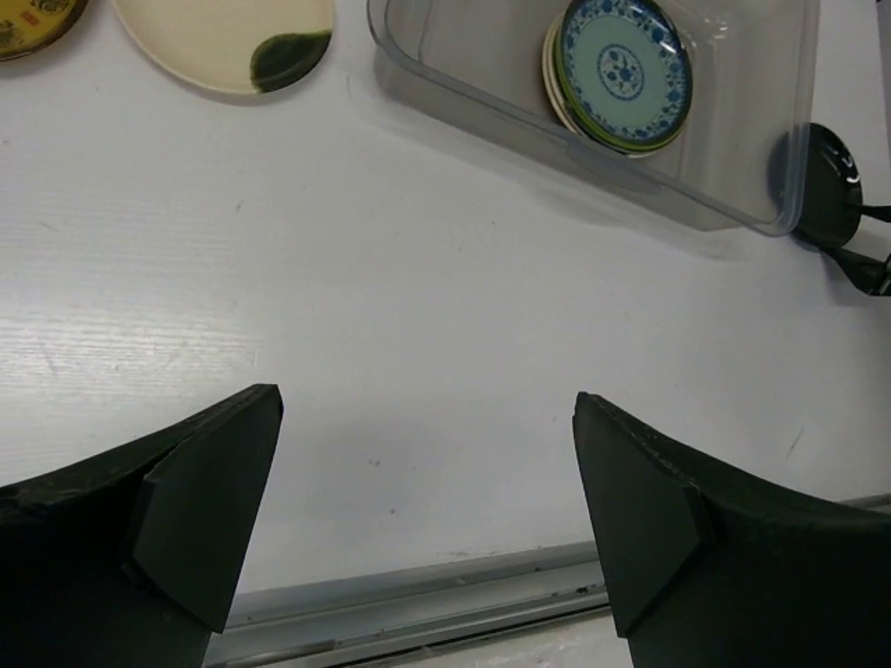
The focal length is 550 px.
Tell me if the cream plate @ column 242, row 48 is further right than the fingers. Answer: nope
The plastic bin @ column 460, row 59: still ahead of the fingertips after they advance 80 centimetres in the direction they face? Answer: nope
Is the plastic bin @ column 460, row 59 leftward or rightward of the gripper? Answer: right
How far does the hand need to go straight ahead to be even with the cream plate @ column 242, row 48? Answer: 33.2 centimetres
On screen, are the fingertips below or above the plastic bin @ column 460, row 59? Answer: below
